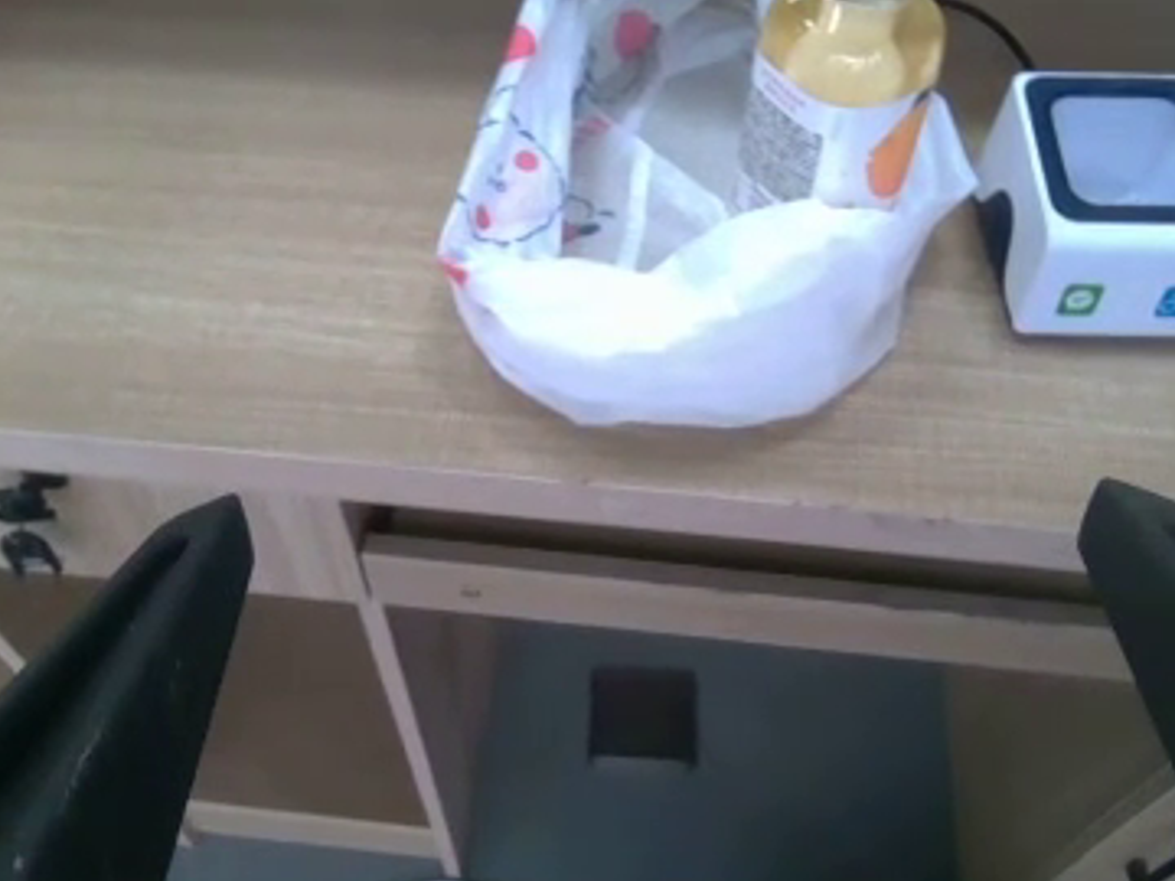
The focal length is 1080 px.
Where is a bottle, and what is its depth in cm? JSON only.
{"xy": [856, 24], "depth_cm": 37.9}
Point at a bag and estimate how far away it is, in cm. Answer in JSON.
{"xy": [667, 311], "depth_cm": 41.6}
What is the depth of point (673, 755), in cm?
114.1
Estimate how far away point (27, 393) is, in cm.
47.2
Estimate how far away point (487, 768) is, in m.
1.140
